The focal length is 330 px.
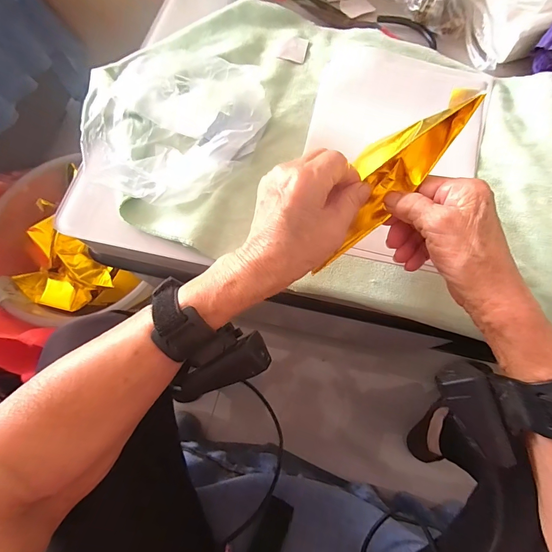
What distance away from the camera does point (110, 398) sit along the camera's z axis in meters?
0.229

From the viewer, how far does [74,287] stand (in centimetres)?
70.0

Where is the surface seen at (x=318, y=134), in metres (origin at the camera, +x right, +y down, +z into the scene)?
(0.052, -0.167, 0.381)

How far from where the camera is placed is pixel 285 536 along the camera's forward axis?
0.391 metres

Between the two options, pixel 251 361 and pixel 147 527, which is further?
pixel 147 527

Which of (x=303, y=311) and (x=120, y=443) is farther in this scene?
(x=303, y=311)

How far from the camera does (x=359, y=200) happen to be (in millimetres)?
250

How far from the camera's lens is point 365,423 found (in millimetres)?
1150

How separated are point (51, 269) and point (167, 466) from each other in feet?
1.759

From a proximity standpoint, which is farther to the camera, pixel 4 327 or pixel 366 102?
pixel 4 327

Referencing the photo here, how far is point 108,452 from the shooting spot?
251 millimetres

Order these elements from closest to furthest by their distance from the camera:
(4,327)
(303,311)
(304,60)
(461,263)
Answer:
(461,263) → (304,60) → (4,327) → (303,311)

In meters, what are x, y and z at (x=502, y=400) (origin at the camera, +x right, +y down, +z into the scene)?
(0.161, 0.088, 0.222)

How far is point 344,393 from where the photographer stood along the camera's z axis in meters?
1.221

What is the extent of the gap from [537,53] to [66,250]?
0.816 metres

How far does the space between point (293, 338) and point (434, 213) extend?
1160 millimetres

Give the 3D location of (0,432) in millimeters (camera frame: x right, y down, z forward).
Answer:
(-164, 94, 207)

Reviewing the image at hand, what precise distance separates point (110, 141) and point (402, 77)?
0.345 meters

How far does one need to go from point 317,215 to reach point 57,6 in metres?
1.020

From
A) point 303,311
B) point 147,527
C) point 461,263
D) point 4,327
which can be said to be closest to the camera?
point 461,263

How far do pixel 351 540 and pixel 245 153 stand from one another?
46.7 centimetres

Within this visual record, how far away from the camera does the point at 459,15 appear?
1.319 ft

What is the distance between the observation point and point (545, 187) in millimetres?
325
